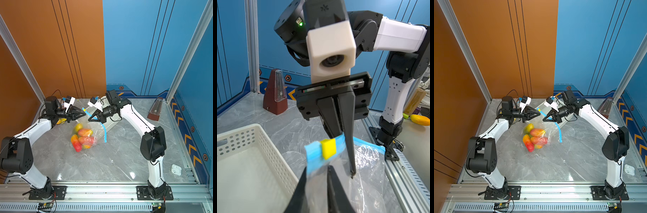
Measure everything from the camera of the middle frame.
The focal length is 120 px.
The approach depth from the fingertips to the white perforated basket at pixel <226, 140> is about 21.1 centimetres.
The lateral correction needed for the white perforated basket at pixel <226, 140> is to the left.
